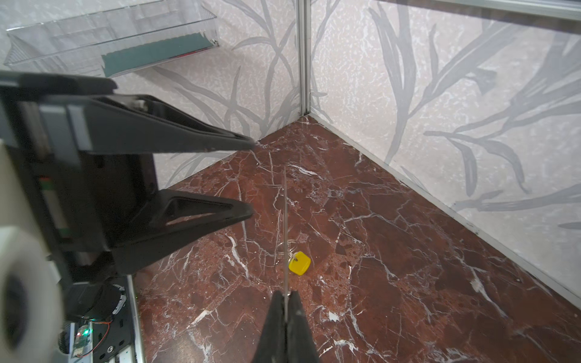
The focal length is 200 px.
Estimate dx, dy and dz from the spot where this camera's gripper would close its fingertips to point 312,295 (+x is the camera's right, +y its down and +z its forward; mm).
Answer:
(62, 170, 334)

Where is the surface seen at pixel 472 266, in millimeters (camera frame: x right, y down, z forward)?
(400, 164, 430)

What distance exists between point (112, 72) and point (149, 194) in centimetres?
41.0

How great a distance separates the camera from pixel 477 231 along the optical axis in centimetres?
48.4

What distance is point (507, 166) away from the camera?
0.40 metres

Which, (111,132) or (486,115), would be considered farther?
(486,115)

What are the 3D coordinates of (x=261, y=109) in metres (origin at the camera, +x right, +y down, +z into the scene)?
(-0.080, -0.256, 0.766)

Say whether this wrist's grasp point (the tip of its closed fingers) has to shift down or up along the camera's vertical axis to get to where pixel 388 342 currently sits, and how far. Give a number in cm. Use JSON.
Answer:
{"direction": "down", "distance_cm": 22.0}

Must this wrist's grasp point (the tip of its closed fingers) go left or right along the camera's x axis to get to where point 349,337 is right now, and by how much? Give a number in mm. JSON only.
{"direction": "right", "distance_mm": 126}

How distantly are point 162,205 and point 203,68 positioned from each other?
1.851 feet

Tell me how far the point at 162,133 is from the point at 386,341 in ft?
1.54

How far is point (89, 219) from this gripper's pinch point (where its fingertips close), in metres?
0.10

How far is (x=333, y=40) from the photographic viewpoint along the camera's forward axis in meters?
0.60

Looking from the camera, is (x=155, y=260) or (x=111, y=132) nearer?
(x=111, y=132)

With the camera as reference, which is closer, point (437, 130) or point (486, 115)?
point (486, 115)

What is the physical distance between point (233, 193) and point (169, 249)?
0.50m

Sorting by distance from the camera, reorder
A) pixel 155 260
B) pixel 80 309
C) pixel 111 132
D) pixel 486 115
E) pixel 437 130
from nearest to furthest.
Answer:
1. pixel 111 132
2. pixel 155 260
3. pixel 80 309
4. pixel 486 115
5. pixel 437 130

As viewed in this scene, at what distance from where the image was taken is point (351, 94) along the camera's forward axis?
644 mm

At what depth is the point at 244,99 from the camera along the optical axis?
27.71 inches

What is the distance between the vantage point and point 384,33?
47.7 cm

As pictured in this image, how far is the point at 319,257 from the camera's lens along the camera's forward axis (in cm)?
47.4

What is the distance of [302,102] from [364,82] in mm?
300

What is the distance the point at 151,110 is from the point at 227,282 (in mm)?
422

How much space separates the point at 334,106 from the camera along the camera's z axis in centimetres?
73.0

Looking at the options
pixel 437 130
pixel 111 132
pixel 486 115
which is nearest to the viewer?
pixel 111 132

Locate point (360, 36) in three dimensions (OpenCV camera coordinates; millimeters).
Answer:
(203, -356, 530)

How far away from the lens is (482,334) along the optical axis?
36.3 centimetres
